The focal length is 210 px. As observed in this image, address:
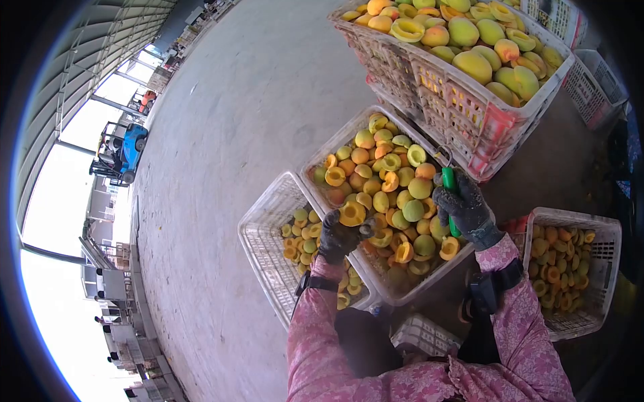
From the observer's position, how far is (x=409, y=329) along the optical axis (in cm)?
54.1

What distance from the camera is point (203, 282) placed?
141.9cm

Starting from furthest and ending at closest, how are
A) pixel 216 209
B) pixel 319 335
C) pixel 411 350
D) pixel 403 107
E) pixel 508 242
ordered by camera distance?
pixel 216 209 > pixel 403 107 > pixel 411 350 > pixel 319 335 > pixel 508 242

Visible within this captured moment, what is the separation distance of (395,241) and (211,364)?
6.582 feet

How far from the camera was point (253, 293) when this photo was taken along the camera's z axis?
3.653ft

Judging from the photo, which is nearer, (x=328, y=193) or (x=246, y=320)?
(x=328, y=193)

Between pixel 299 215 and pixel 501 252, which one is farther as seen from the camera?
pixel 299 215

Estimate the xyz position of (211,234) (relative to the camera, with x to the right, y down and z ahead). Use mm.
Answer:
(-855, 253, 1422)

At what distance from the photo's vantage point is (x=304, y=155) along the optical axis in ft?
3.663

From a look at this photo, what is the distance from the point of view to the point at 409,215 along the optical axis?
0.529m

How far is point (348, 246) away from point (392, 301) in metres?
0.205

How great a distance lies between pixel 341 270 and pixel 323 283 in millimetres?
51

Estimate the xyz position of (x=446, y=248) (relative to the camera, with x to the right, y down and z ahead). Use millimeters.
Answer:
(342, 130, 484)

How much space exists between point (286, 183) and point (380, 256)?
1.427 ft

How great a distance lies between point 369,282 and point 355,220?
8.16 inches

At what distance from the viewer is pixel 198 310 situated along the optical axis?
142.9 cm

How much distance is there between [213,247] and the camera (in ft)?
4.597

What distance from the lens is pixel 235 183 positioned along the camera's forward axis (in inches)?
53.75

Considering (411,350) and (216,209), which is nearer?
(411,350)

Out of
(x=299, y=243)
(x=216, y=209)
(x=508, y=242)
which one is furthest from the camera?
(x=216, y=209)

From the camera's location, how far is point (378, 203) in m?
0.591

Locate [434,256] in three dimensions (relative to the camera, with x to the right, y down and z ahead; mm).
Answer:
(318, 156, 509)

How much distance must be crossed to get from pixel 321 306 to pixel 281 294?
1.329ft
